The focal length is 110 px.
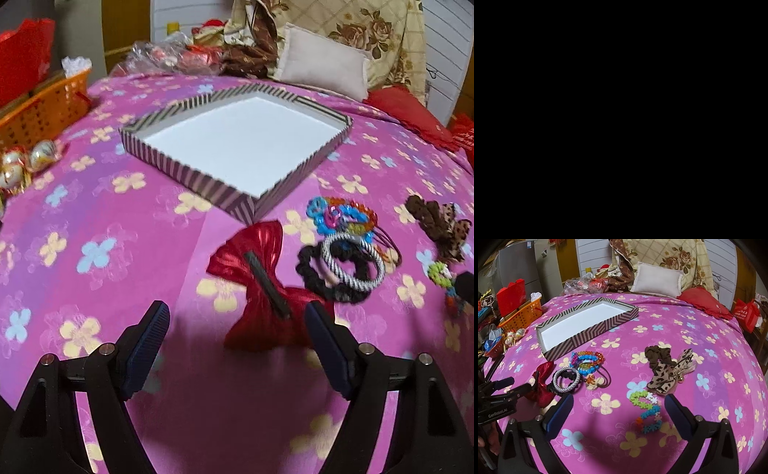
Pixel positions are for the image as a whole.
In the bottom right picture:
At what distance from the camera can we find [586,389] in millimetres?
193

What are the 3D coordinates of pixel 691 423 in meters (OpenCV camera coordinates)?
(0.051, 0.042, 0.056)

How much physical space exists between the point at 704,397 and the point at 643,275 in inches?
38.45

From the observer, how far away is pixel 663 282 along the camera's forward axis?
65.2 centimetres

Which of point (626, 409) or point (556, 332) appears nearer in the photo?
point (626, 409)

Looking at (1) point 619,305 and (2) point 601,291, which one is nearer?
(1) point 619,305

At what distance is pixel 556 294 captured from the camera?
127.1cm

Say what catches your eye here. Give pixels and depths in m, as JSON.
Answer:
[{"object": "brown scrunchie", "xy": [657, 351], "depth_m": 0.226}]

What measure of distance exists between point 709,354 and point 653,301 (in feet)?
1.172

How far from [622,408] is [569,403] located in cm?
9.6

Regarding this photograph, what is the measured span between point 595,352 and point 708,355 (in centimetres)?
29.9

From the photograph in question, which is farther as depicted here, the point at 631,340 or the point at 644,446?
the point at 631,340

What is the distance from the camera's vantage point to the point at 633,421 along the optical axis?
15.1cm

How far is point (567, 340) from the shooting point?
242 mm

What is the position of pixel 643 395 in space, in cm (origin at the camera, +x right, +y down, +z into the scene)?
(4.1, 5.3, 17.0)

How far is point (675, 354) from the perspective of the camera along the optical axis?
0.238 m

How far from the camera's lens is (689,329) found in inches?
12.35

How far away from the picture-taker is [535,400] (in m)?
0.168
